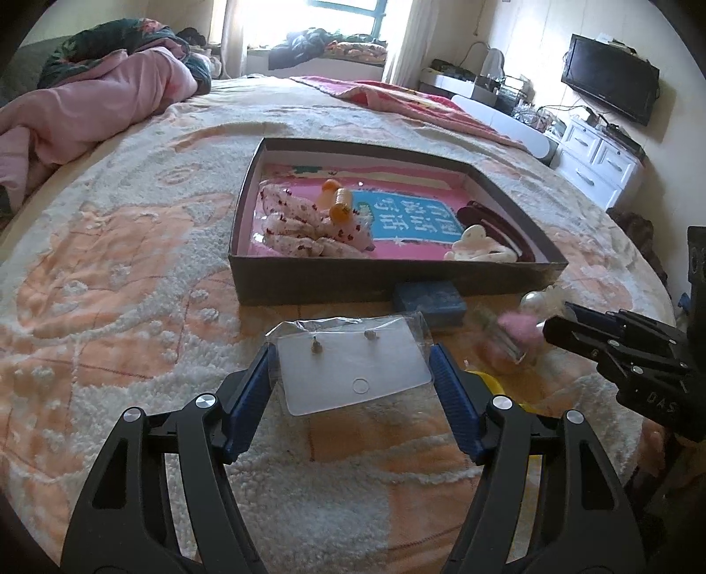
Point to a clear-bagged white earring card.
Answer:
(349, 375)

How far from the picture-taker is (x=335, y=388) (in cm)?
10.7

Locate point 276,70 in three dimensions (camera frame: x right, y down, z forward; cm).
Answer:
(-71.7, -199.0, 193.0)

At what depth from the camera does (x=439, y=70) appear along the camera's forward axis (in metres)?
2.179

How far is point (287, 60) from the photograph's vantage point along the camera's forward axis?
1880 millimetres

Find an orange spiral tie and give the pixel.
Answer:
[340,205]

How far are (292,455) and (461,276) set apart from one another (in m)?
0.153

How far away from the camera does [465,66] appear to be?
213.0cm

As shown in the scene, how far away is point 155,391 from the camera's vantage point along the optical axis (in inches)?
4.20

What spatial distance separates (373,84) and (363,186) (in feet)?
4.999

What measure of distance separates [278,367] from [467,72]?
10.912 ft

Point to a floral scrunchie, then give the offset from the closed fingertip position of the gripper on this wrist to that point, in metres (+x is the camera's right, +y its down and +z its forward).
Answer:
(305,225), offset (-0.030, -0.071, 0.042)

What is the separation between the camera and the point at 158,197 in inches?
9.64

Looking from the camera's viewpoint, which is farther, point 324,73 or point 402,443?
point 324,73

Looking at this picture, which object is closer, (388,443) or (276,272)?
(388,443)

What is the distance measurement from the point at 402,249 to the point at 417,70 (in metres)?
3.021

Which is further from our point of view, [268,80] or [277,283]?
[268,80]

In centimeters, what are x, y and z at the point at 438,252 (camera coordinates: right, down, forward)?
(7.8, -2.6, 23.7)

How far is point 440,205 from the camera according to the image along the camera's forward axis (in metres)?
0.304

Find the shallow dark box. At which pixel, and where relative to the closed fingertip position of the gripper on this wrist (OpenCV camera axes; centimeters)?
(388, 278), offset (2.3, -3.6, 3.6)

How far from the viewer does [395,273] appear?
16.4cm
